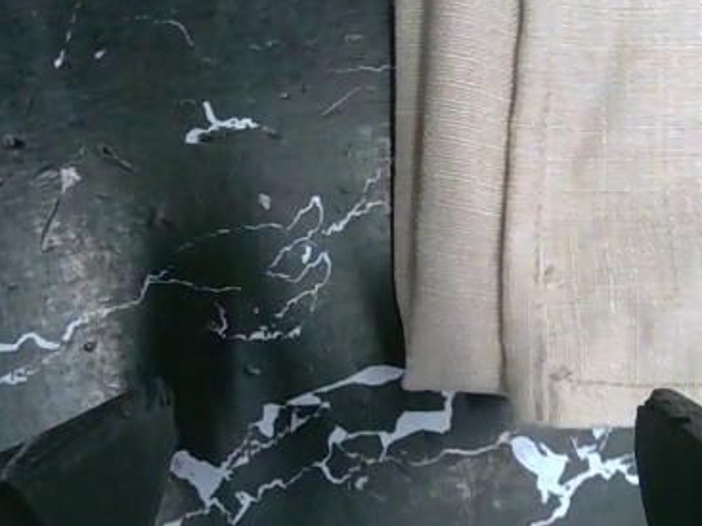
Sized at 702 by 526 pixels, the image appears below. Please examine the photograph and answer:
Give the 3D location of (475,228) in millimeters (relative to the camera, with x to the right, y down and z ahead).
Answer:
(30, -8, 194)

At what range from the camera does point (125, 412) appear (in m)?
0.133

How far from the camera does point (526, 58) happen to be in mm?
193

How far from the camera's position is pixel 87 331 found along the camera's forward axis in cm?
19.5

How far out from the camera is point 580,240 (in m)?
0.198

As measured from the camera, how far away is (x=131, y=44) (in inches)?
7.55

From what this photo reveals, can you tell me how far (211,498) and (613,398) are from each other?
9.9cm

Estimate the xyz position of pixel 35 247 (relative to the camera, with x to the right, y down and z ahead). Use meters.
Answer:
(-0.069, -0.003, 0.193)

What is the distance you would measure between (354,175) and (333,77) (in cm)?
2.3

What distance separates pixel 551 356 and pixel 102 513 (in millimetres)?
111

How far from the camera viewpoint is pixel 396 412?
201 mm

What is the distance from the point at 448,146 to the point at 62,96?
0.281 feet

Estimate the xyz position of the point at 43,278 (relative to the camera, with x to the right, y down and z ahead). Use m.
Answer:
(-0.068, 0.004, 0.193)

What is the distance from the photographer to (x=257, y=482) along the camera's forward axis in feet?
0.656

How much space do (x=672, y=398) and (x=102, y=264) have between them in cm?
12.7

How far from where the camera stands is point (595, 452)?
20.6 centimetres

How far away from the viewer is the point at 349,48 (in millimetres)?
196

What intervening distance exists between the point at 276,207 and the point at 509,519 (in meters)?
0.097
